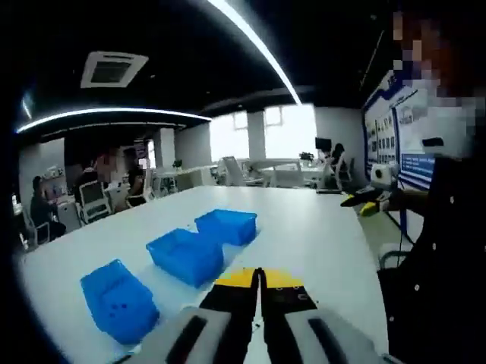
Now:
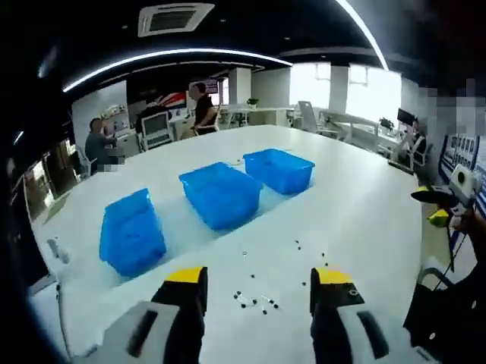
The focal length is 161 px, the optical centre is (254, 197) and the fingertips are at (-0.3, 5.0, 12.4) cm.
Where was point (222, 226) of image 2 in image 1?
[202, 282]
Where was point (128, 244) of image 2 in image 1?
[122, 313]
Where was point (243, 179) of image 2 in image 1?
[204, 239]
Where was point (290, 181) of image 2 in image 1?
[241, 233]
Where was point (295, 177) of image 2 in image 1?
[244, 229]
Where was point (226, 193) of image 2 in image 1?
[195, 253]
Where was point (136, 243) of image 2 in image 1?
[129, 311]
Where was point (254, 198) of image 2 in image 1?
[220, 252]
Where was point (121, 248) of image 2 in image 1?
[117, 317]
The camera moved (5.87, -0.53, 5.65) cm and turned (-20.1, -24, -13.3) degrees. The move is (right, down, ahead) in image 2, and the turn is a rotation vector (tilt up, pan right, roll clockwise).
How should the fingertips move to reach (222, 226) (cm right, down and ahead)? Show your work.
Same point in image 1: (202, 282)
Lens distortion: too large to triangulate
Depth ~ 27.4 cm
Right of the camera ~ -5.7 cm
Down from the camera ~ 5.1 cm
From the fingertips = (right, down, depth) - fingertips = (-5.7, 5.1, 27.4) - (-0.3, 5.0, 12.4) = (-5.4, 0.1, 15.0) cm
Between the fingers? no
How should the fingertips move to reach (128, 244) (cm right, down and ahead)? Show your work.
Same point in image 1: (122, 313)
Lens distortion: too large to triangulate
Depth ~ 17.5 cm
Right of the camera ~ -18.6 cm
Down from the camera ~ 7.0 cm
From the fingertips = (right, down, depth) - fingertips = (-18.6, 7.0, 17.5) - (-0.3, 5.0, 12.4) = (-18.3, 2.0, 5.1) cm
Between the fingers? no
